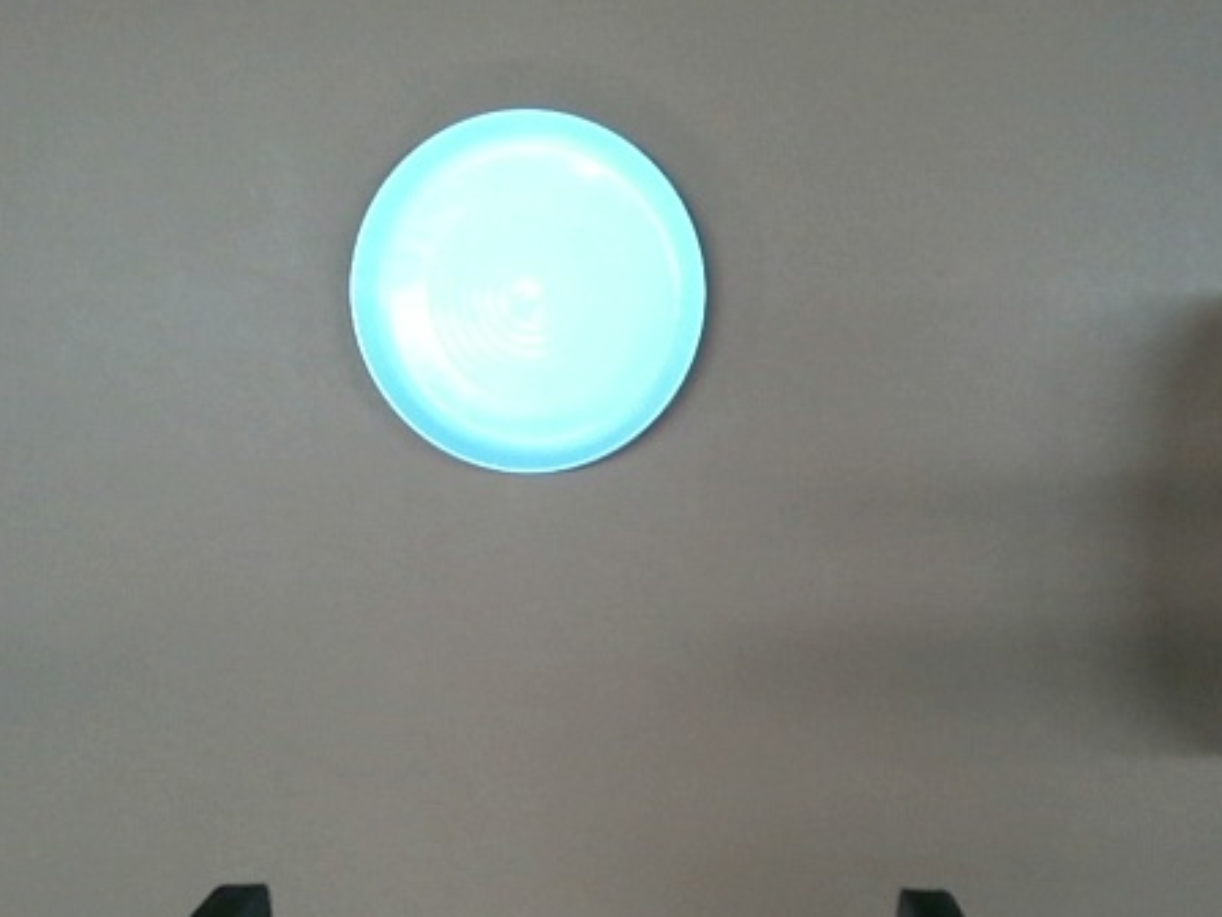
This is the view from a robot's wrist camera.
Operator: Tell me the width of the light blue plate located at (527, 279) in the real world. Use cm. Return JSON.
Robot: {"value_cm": 18.6}
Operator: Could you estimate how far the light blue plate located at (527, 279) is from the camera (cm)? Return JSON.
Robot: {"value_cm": 56.3}
